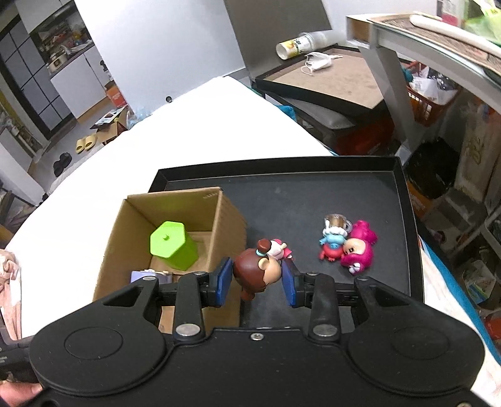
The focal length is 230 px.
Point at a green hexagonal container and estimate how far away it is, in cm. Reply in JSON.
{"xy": [171, 243], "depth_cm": 26.7}
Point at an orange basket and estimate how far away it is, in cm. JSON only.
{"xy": [426, 110], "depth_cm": 35.1}
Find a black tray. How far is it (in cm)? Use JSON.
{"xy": [284, 198], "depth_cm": 33.2}
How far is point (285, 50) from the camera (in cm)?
61.0
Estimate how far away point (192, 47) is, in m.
1.198
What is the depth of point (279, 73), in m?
0.591
